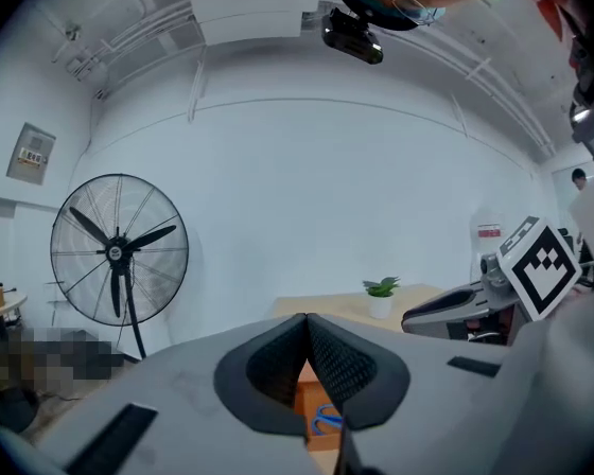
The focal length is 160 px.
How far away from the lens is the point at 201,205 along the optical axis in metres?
0.887

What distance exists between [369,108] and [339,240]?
3.404 ft

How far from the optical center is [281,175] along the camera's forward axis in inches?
35.72

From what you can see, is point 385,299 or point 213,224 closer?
point 385,299

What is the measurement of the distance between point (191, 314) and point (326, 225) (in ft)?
3.271

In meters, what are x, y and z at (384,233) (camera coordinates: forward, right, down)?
(0.911, 0.539, -0.022)

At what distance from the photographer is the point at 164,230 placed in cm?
69.1

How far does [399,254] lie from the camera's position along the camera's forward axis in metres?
0.908

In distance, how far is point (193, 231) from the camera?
0.878 metres

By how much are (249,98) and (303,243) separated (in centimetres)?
112.1

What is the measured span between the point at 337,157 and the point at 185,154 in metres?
1.019

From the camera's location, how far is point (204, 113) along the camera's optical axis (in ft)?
2.991

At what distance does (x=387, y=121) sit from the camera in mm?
946

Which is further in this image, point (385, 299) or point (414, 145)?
point (414, 145)

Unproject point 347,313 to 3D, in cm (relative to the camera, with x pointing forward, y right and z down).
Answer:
(62.3, 21.1, 32.2)

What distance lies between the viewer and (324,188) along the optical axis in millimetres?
911

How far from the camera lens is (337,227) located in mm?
904

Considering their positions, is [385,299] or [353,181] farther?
[353,181]

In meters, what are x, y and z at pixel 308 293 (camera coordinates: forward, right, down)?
(0.886, 0.063, 0.319)

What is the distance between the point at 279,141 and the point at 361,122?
601 millimetres

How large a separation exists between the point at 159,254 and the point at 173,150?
75.3 centimetres
